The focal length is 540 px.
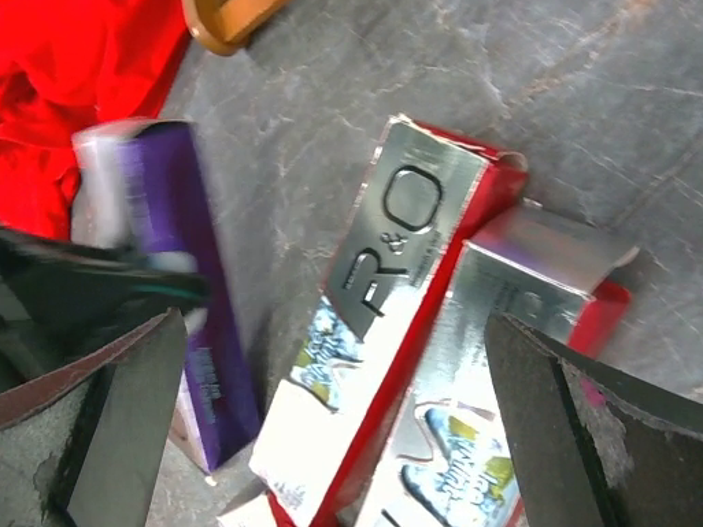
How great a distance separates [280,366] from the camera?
0.316m

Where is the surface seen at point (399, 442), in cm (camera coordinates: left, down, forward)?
(-1.9, 7.0, 21.2)

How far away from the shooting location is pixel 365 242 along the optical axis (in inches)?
8.83

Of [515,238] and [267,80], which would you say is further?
[267,80]

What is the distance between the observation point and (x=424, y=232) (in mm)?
207

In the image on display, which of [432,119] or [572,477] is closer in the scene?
[572,477]

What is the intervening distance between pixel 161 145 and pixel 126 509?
169 millimetres

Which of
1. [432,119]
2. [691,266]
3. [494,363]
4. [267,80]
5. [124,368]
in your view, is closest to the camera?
[124,368]

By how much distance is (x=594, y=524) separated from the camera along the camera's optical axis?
0.295 ft

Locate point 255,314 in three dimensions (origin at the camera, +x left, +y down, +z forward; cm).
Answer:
(5.9, 3.1, 33.1)

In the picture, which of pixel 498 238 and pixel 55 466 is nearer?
pixel 55 466

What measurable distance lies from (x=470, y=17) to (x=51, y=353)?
226mm

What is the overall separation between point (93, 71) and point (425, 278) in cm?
34.7

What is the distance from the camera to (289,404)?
25.1 cm

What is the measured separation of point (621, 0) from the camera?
198mm

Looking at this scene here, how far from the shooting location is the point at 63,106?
44.7cm

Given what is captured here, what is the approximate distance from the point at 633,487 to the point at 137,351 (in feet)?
0.314

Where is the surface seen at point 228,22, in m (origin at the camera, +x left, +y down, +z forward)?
(0.073, -0.143, 0.312)

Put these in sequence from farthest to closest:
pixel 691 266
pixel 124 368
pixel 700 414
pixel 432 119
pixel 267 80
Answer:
pixel 267 80 → pixel 432 119 → pixel 691 266 → pixel 124 368 → pixel 700 414

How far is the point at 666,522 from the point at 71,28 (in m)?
0.479

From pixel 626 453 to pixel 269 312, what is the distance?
260 mm

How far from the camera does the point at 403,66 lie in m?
0.261

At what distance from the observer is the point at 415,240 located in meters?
0.209
